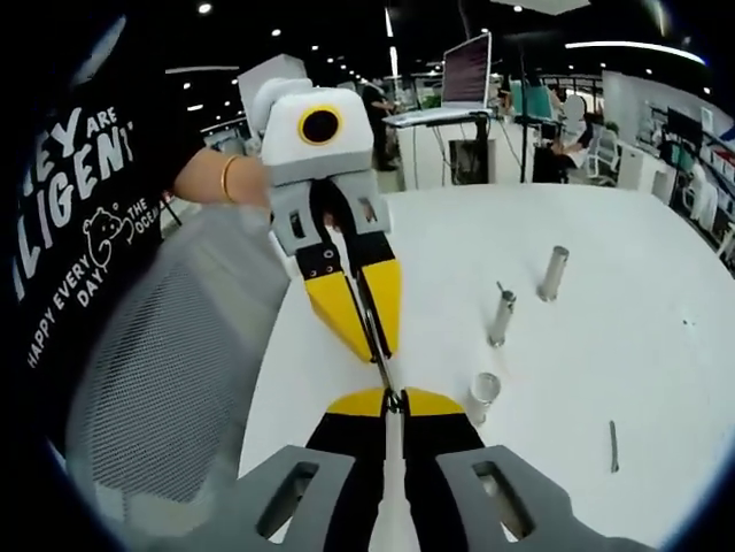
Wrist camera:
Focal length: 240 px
Note to self: check how much farther the surface at (447, 214) is from the camera than the surface at (561, 358). Reply in plain English. Answer: I'd say 9.4 inches.
Note to self: check how much farther the surface at (517, 360) is from the camera than the surface at (278, 174). Reply in plain English. Answer: I'd say 2.2 inches.
Are the camera and the surface at (521, 361) separated by more than 10 inches? Answer: Nope.
